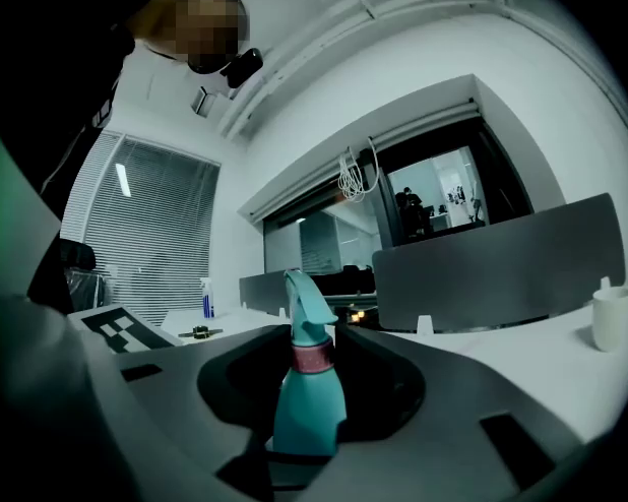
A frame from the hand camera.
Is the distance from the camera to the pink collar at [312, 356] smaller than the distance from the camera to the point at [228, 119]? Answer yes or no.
yes
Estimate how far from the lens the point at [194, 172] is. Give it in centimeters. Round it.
Estimated at 127cm.
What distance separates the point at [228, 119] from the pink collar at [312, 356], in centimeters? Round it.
approx 223cm
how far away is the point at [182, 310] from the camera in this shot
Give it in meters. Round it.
It's 1.05m away.
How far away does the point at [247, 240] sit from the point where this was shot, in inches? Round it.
64in.
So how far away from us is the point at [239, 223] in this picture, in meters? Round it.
Roughly 1.58m.
